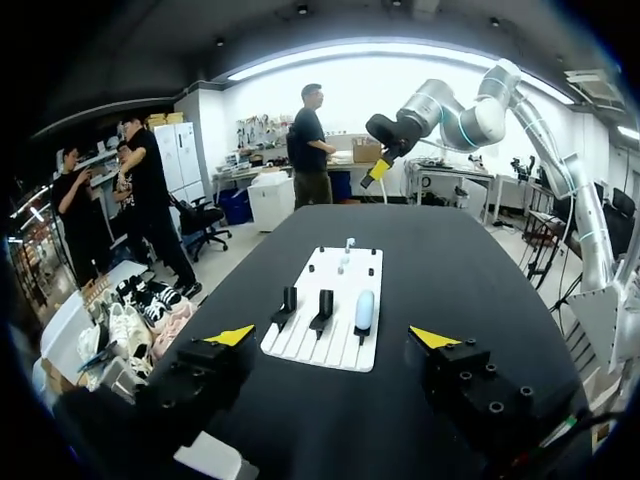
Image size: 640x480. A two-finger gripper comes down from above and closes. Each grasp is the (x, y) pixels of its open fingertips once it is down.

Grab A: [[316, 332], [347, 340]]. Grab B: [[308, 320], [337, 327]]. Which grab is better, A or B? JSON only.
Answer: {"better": "B", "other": "finger_hits_object"}

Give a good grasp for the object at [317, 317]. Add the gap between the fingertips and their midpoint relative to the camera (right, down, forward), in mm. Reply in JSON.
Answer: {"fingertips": [[310, 317], [337, 321]], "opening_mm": 42, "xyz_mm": [-16, 99, 300]}

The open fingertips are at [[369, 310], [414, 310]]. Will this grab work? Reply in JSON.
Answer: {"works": false, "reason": "finger_hits_object"}

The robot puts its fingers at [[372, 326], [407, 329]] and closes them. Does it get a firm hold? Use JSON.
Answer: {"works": false, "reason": "misses"}

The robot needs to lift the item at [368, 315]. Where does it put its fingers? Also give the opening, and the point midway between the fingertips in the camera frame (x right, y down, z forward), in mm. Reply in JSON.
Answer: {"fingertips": [[348, 316], [380, 319]], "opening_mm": 44, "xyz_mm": [40, 88, 270]}

